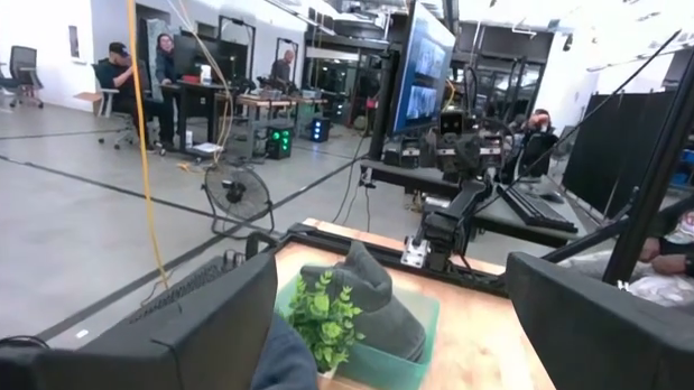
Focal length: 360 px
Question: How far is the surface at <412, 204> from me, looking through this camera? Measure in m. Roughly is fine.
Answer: 4.45

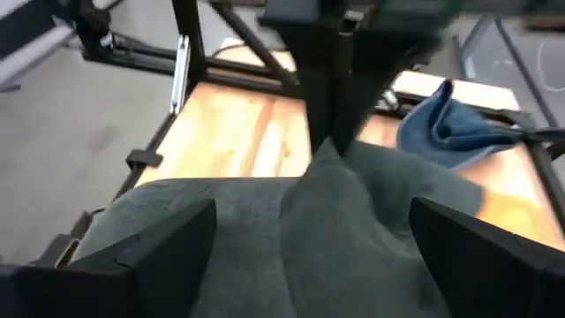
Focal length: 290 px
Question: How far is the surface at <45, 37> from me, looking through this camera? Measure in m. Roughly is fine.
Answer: 2.13

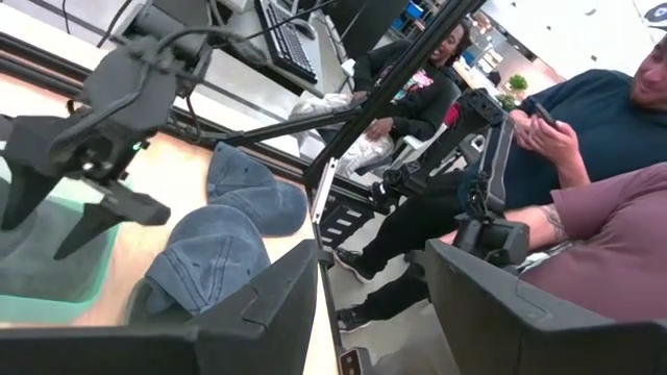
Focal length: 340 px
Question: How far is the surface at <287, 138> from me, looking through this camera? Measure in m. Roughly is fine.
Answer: 0.91

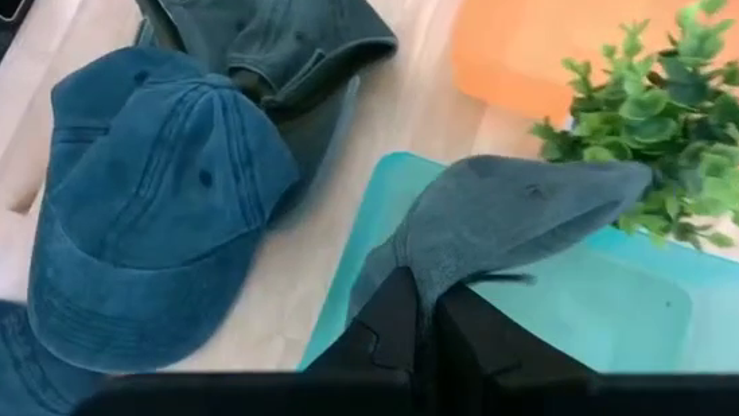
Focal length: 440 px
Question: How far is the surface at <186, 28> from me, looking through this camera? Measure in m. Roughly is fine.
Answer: 0.34

